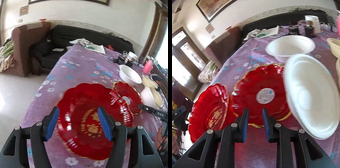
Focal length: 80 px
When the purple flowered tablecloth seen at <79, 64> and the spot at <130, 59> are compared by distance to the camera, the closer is the purple flowered tablecloth seen at <79, 64>.
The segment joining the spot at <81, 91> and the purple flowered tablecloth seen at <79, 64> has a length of 20 centimeters.
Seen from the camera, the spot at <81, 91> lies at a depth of 22 centimeters.
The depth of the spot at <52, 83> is 25 centimeters.
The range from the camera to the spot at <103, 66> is 41 centimeters.
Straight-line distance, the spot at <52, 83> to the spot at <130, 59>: 60 centimeters.
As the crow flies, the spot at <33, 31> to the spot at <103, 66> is 128 centimeters.
